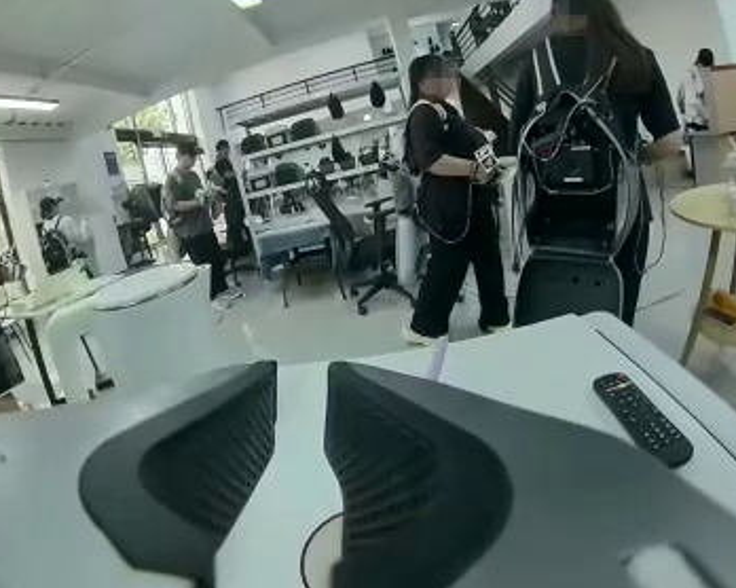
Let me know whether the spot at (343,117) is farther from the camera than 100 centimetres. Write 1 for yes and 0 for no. 1
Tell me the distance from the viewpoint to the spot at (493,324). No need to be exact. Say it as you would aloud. one hundred eighty-two centimetres
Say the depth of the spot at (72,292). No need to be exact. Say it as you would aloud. one hundred sixty-two centimetres
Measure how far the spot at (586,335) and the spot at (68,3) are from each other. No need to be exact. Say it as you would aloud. three hundred thirty-two centimetres
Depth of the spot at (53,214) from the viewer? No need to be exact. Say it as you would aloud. two hundred eighteen centimetres
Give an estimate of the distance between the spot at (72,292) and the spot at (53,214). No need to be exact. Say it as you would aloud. one hundred forty-six centimetres
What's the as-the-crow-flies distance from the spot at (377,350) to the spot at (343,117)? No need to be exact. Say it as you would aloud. two hundred twenty-eight centimetres
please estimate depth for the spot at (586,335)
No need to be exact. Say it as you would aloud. forty-seven centimetres
